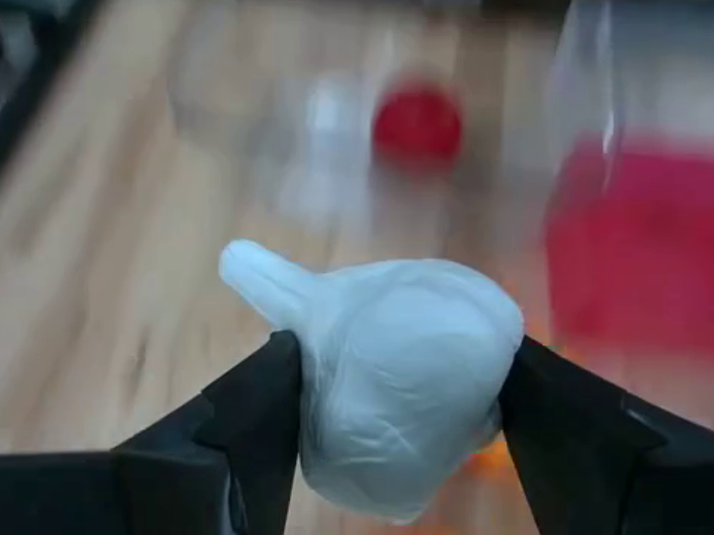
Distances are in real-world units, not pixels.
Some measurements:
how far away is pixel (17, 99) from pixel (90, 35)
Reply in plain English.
About 92 millimetres, straight-line.

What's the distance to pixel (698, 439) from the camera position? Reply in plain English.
Around 60 millimetres.

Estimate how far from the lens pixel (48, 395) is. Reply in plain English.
That's 286 millimetres.

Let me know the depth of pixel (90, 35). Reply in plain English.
The depth is 414 millimetres.

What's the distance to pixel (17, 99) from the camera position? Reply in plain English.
I'd say 365 millimetres.

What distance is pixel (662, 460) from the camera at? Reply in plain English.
55 millimetres from the camera.

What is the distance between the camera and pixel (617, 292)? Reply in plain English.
Approximately 329 millimetres.

